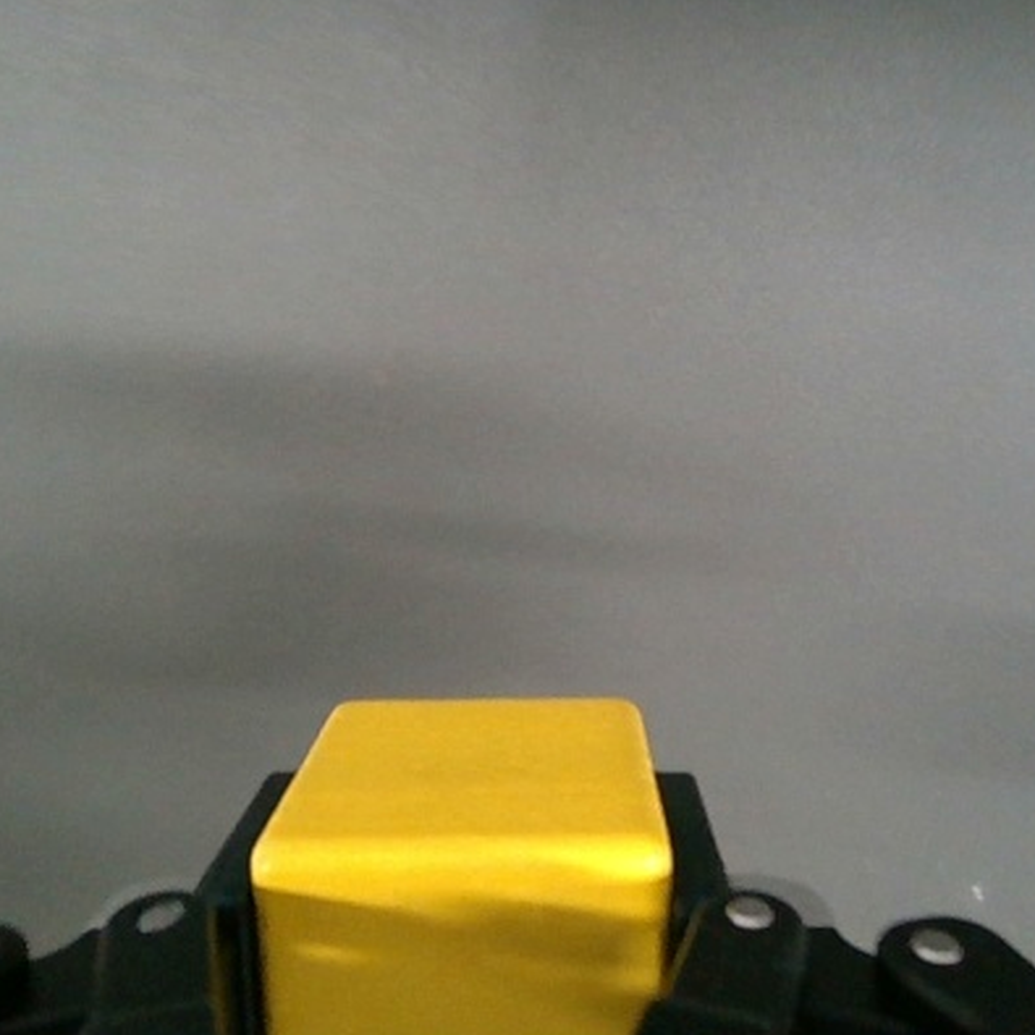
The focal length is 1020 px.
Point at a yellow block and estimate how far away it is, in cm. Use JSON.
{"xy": [462, 855], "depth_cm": 11.0}
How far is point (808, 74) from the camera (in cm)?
30.4
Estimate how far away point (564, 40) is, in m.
0.306
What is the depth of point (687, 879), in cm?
12.5
